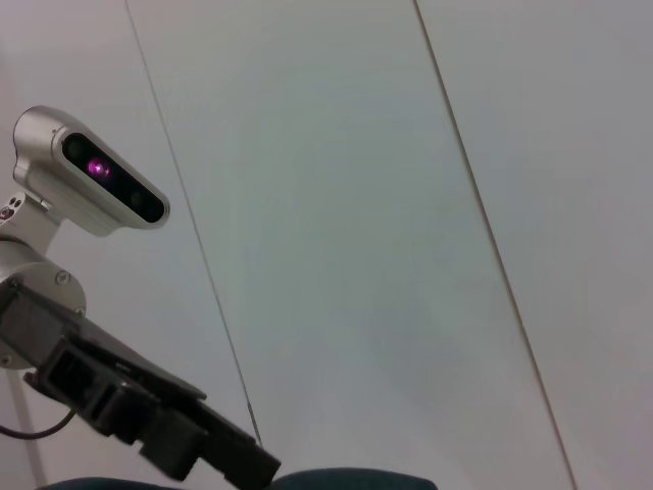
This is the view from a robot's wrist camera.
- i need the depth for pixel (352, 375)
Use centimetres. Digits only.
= 59.3
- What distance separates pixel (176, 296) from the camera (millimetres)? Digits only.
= 790
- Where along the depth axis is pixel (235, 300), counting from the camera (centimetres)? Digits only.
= 70.4
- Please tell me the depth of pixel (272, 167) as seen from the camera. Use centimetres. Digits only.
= 62.1
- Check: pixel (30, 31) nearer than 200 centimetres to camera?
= yep
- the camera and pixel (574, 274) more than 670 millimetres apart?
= nope
